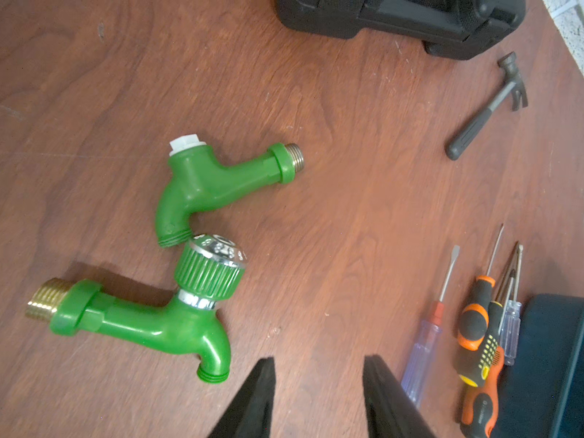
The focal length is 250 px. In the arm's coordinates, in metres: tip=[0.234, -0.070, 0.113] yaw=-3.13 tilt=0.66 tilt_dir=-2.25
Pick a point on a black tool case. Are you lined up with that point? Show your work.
Black tool case: at (459, 28)
Going straight down, the gripper lands at: (262, 293)
Error right in the picture ≈ 0.167 m
Error up in the picture ≈ 0.217 m
Picture right, in the arm's axes = (cos(yaw), sin(yaw)) = (cos(-3.13), sin(-3.13)) = (-1.000, -0.012)
Picture up, in the arm's axes = (-sin(yaw), cos(yaw)) = (0.012, -1.000)
Move = error right · picture right + error up · picture up = 0.167 · (-1.000, -0.012) + 0.217 · (0.012, -1.000) = (-0.164, -0.219) m
Target = tip + move = (0.234, -0.070) + (-0.164, -0.219) = (0.070, -0.289) m
Length of the move = √((-0.164)² + (-0.219)²) = 0.274 m
Lined up (within 0.02 m)? 0.274 ≥ 0.02, so no
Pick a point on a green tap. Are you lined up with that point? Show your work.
Green tap: at (206, 186)
Going straight down, the gripper lands at: (262, 293)
Error right in the picture ≈ -0.040 m
Error up in the picture ≈ 0.072 m
Picture right, in the arm's axes = (cos(yaw), sin(yaw)) = (cos(-3.13), sin(-3.13)) = (-1.000, -0.012)
Picture up, in the arm's axes = (-sin(yaw), cos(yaw)) = (0.012, -1.000)
Move = error right · picture right + error up · picture up = -0.040 · (-1.000, -0.012) + 0.072 · (0.012, -1.000) = (0.041, -0.072) m
Target = tip + move = (0.234, -0.070) + (0.041, -0.072) = (0.275, -0.142) m
Length of the move = √(0.041² + (-0.072)²) = 0.083 m
Lined up (within 0.02 m)? 0.083 ≥ 0.02, so no
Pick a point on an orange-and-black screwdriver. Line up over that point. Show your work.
Orange-and-black screwdriver: at (473, 321)
Going straight down, the gripper lands at: (262, 293)
Error right in the picture ≈ 0.227 m
Error up in the picture ≈ -0.051 m
Picture right, in the arm's axes = (cos(yaw), sin(yaw)) = (cos(-3.13), sin(-3.13)) = (-1.000, -0.012)
Picture up, in the arm's axes = (-sin(yaw), cos(yaw)) = (0.012, -1.000)
Move = error right · picture right + error up · picture up = 0.227 · (-1.000, -0.012) + (-0.051) · (0.012, -1.000) = (-0.228, 0.048) m
Target = tip + move = (0.234, -0.070) + (-0.228, 0.048) = (0.006, -0.022) m
Length of the move = √((-0.228)² + 0.048²) = 0.233 m
Lined up before the move (within 0.02 m)? 0.233 ≥ 0.02, so no
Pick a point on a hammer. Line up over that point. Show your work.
Hammer: at (513, 87)
Going straight down, the gripper lands at: (262, 293)
Error right in the picture ≈ 0.321 m
Error up in the picture ≈ 0.217 m
Picture right, in the arm's axes = (cos(yaw), sin(yaw)) = (cos(-3.13), sin(-3.13)) = (-1.000, -0.012)
Picture up, in the arm's axes = (-sin(yaw), cos(yaw)) = (0.012, -1.000)
Move = error right · picture right + error up · picture up = 0.321 · (-1.000, -0.012) + 0.217 · (0.012, -1.000) = (-0.318, -0.221) m
Target = tip + move = (0.234, -0.070) + (-0.318, -0.221) = (-0.084, -0.291) m
Length of the move = √((-0.318)² + (-0.221)²) = 0.387 m
Lined up before the move (within 0.02 m)? 0.387 ≥ 0.02, so no
